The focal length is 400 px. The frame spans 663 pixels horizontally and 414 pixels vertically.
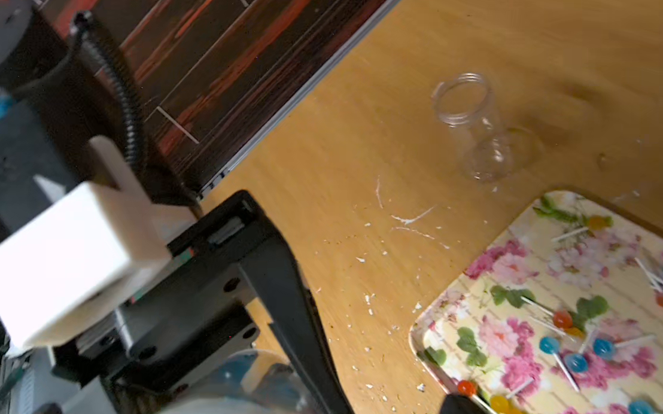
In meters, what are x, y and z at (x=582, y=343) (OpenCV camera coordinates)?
(0.202, 0.105, 0.394)

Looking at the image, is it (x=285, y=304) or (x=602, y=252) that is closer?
(x=285, y=304)

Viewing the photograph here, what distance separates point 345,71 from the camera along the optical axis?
70.5 cm

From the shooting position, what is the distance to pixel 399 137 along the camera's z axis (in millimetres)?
589

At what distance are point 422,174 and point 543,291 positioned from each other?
0.18 m

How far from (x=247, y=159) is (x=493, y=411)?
500 millimetres

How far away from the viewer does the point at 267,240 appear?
149 millimetres

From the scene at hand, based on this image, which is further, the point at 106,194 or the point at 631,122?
the point at 631,122

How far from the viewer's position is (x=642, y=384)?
1.219 feet

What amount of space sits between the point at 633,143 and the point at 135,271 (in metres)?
0.50

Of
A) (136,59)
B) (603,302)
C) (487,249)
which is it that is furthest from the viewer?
(136,59)

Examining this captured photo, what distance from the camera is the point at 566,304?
41.5cm

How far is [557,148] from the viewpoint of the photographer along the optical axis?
0.49 meters

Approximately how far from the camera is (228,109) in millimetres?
748

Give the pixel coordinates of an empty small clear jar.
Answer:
(471, 123)

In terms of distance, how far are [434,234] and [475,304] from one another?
87 mm

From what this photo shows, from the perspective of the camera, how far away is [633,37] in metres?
0.51

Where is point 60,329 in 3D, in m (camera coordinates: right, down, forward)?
(-0.060, 0.026, 0.079)
